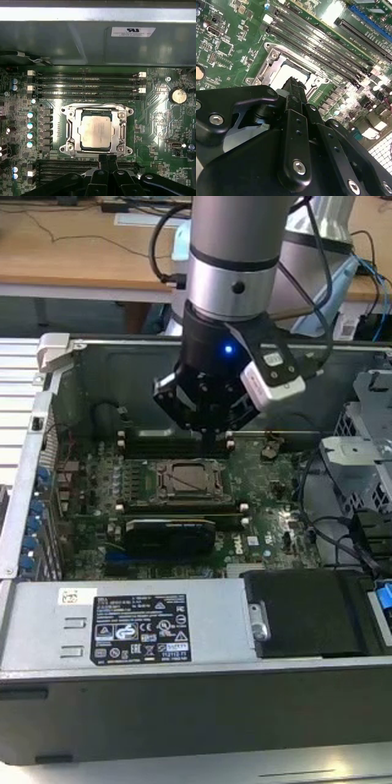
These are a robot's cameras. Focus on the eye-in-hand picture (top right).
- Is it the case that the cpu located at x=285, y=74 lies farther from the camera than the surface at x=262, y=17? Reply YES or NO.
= YES
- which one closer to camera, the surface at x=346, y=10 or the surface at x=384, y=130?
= surface at x=346, y=10
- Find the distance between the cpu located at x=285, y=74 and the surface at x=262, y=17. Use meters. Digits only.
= 0.074
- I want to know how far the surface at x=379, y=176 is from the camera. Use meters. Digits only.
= 0.083
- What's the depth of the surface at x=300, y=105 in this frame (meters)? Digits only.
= 0.121
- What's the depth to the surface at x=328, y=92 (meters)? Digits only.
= 0.243
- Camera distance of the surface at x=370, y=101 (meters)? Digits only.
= 0.244
